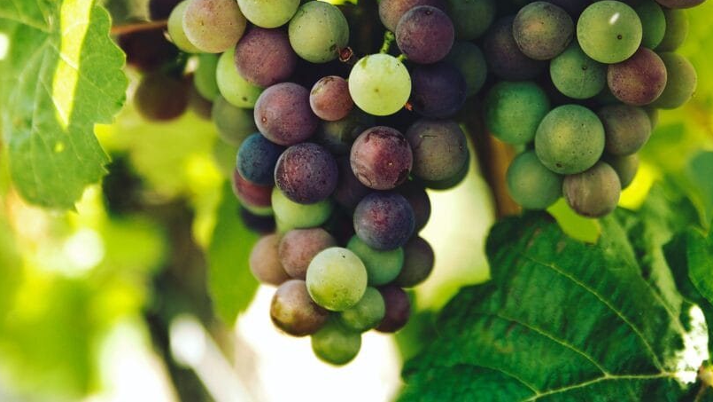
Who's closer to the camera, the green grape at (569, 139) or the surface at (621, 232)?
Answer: The green grape at (569, 139).
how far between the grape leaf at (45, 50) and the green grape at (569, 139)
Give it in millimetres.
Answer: 119mm.
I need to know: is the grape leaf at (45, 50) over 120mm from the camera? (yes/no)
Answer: Yes.
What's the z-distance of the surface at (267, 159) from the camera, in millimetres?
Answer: 250mm.
